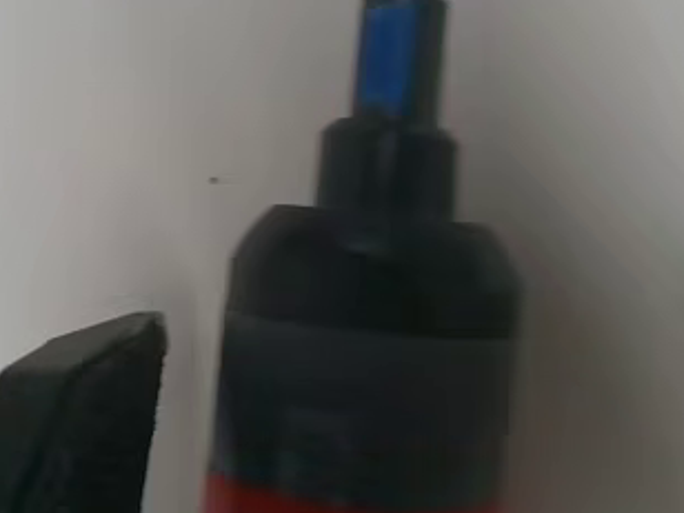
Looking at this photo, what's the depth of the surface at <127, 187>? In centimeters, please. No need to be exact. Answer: 12 centimeters
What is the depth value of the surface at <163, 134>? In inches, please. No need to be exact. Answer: 5 inches
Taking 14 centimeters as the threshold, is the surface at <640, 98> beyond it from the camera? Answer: no
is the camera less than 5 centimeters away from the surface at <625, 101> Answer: no
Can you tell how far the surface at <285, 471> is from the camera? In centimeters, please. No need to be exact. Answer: 8 centimeters
